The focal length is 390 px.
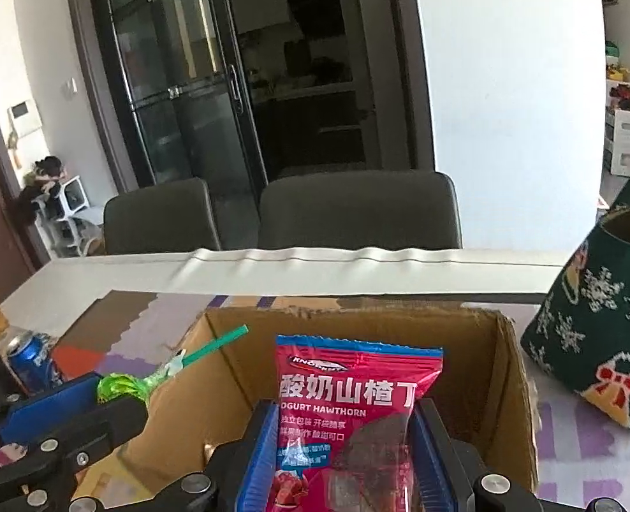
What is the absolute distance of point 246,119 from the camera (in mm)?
1558

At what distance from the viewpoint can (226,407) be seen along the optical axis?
324 mm

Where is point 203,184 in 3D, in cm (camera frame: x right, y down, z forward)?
(-26.5, -17.3, 90.2)

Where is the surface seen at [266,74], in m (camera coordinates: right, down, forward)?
(-0.488, -1.759, 3.491)

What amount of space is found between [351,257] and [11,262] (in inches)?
88.72

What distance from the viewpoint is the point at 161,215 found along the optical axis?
932mm

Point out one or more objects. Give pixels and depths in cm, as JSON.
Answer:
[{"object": "cardboard box", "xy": [513, 375], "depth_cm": 20.6}, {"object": "yogurt hawthorn packet", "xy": [347, 451], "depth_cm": 10.6}]

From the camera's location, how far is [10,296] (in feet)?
2.883

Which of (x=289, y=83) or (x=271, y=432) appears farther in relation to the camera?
(x=289, y=83)

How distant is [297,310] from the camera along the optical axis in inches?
11.26

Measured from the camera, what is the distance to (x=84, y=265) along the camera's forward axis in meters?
0.904

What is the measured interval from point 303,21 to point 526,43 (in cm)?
271.0

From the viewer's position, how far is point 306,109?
331.6cm

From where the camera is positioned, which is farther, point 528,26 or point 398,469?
point 528,26

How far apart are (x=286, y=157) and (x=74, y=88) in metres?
2.176

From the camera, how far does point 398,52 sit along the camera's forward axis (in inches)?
48.27

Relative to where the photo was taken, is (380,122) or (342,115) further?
(342,115)

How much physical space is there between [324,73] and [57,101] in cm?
232.1
